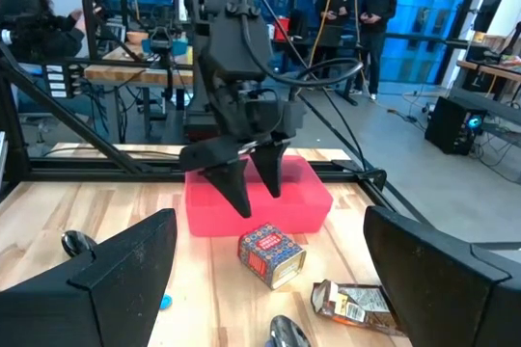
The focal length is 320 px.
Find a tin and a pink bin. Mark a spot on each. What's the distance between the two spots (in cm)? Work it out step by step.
Tin: at (270, 255), depth ≈ 44.1 cm
Pink bin: at (260, 197), depth ≈ 64.6 cm
Gap in the image plane ≈ 6.6 cm
Depth gap = 64.6 − 44.1 = 20.5 cm
Total distance = √(gap in the image plane² + depth gap²) = √(6.6² + 20.5²) = 21.5 cm
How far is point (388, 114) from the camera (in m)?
4.137
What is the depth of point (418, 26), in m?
4.699
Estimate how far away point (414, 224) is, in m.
0.092
